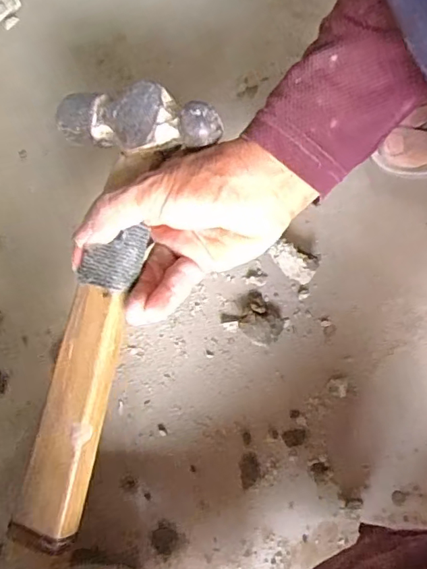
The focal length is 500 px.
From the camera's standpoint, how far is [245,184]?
0.916 feet

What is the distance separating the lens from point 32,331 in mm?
397

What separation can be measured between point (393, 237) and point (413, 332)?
7.9 centimetres

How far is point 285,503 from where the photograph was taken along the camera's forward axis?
0.370 metres

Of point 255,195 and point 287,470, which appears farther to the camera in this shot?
point 287,470

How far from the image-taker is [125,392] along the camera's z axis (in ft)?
1.268

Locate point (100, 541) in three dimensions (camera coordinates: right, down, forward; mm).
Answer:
(-82, 185, 359)

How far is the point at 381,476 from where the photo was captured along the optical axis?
37.3 cm

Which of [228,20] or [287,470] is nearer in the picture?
[287,470]

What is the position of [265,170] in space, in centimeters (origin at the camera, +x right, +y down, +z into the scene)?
(2.9, -6.4, 28.0)

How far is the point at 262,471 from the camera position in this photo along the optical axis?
0.375m

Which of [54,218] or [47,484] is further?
[54,218]

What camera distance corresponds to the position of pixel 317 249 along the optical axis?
0.411 metres

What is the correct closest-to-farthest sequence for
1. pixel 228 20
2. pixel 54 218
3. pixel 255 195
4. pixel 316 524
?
pixel 255 195 → pixel 316 524 → pixel 54 218 → pixel 228 20

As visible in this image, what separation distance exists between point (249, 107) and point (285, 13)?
0.093 m

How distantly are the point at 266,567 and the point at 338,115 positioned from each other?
309 millimetres

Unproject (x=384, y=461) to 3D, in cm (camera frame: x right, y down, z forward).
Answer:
(12.8, 13.3, 37.5)

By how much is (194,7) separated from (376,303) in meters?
0.308

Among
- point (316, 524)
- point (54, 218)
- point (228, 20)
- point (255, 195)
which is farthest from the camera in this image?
point (228, 20)

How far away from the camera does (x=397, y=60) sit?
27.3cm

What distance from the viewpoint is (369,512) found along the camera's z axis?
1.207ft

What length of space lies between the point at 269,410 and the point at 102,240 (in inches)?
7.37

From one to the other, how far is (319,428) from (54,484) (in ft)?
0.631
